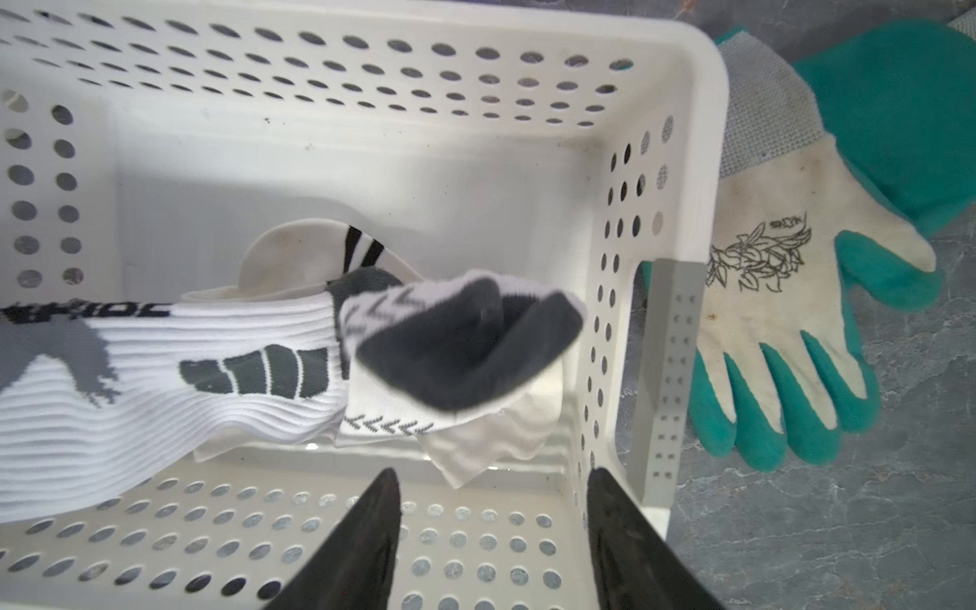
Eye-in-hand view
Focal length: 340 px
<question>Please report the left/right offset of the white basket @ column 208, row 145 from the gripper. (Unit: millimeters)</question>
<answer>Left by 152 mm.</answer>
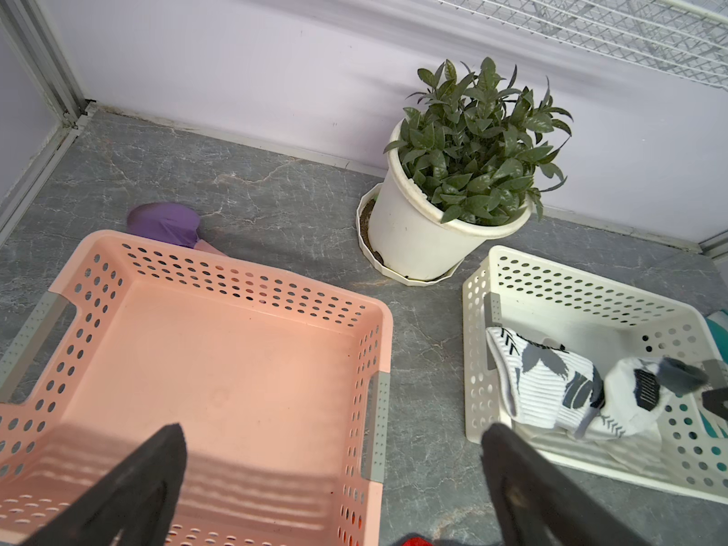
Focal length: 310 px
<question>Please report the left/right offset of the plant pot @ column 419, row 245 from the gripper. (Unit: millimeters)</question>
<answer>Right by 106 mm.</answer>
